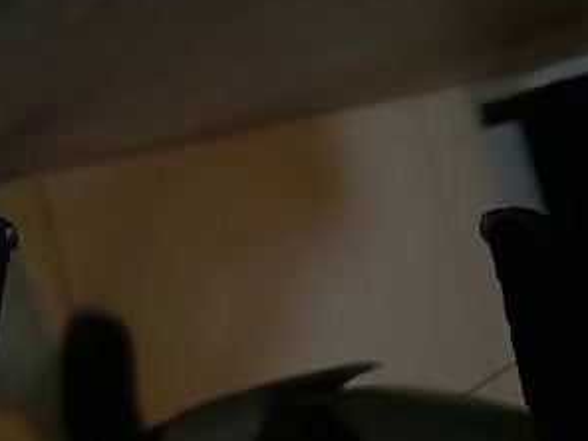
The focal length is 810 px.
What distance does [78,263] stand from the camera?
0.702m

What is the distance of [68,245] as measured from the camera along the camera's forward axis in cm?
69.7

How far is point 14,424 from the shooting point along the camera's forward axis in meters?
0.644

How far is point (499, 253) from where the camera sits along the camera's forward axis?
0.388 ft
